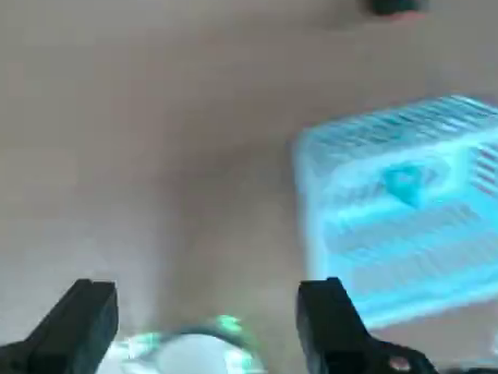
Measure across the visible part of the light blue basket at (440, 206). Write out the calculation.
True span ≈ 27.6 cm
Opposite edges: (424, 101), (468, 302)
Apparent span = √((468 - 424)² + (302 - 101)²) = 206 px
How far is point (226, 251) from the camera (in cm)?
65.8
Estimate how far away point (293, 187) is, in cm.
62.8
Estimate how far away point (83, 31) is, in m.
0.50
